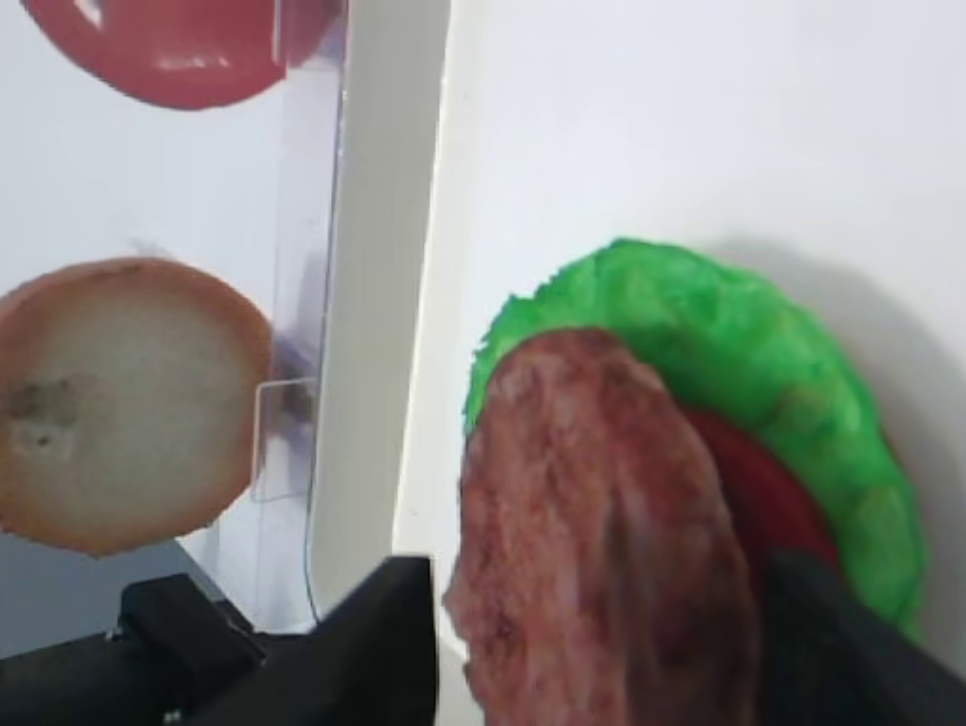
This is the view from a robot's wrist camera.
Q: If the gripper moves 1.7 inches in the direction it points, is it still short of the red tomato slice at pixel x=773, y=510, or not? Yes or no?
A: no
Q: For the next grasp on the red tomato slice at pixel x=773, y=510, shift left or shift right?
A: For alignment with the red tomato slice at pixel x=773, y=510, the direction of travel is right.
